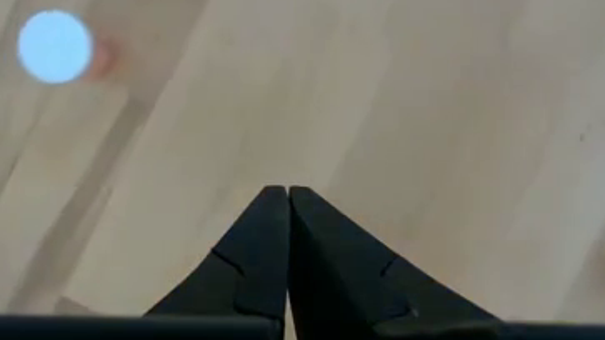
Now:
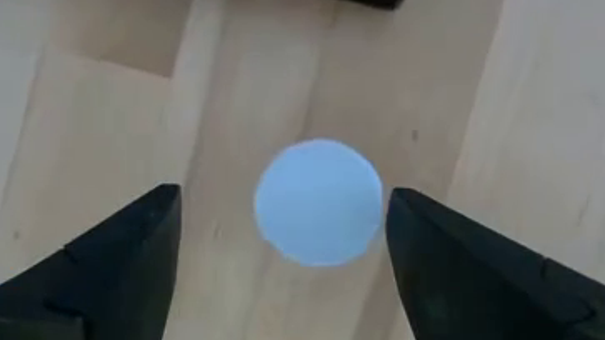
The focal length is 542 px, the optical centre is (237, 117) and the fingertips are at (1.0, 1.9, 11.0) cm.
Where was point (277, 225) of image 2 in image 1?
[33, 61]
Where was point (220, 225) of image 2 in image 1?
[14, 73]
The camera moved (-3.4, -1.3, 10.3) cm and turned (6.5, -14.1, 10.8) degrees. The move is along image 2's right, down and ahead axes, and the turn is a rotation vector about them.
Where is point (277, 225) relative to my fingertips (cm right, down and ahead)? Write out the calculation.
Match in image 1: (33, 61)
Lens distortion: small
With the camera's turn undone = (33, 61) rotated by (-6.5, 14.1, -10.8) degrees = (174, 149)
Shift in x = 174 − 277 = -103 px
Pixels from centre = 174 − 237 = -63 px
Depth = (focal length × move right − pixels from centre × move ahead) / shift = (542 × (-3.4) − (-63) × 10.3) / (-103) = (-1842.8 − (-648.9)) / (-103) = -1193.9 / (-103) = 11.6 cm
Right of the camera = (x − centre x) × depth / focal length = (277 − 237) × 11.6 / 542 = 0.9 cm
Down from the camera = (y − centre y) × depth / focal length = (225 − 117) × 11.6 / 542 = 2.3 cm
Offset = (right, down, depth) − fingertips = (0.9, 2.3, 11.6) − (1.0, 1.9, 11.0) = (-0.1, 0.4, 0.6) cm
Between the fingers? yes
